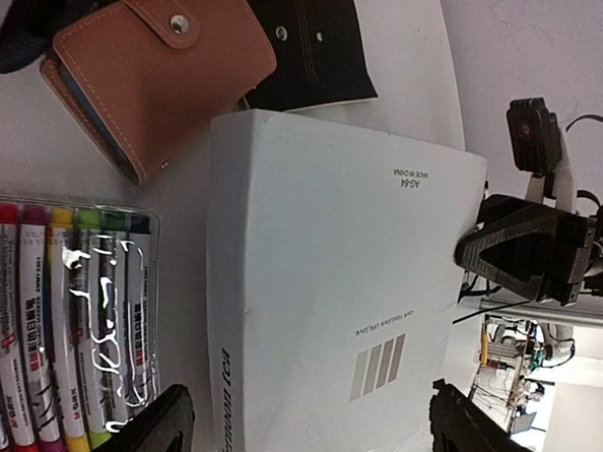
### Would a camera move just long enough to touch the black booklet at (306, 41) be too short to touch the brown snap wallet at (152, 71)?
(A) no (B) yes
A

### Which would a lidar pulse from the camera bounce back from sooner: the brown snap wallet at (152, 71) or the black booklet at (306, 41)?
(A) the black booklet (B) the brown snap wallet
B

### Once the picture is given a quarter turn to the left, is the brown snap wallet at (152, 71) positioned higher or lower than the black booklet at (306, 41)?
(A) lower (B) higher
A

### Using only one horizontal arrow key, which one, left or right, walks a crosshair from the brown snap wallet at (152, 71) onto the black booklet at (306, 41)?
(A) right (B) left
A

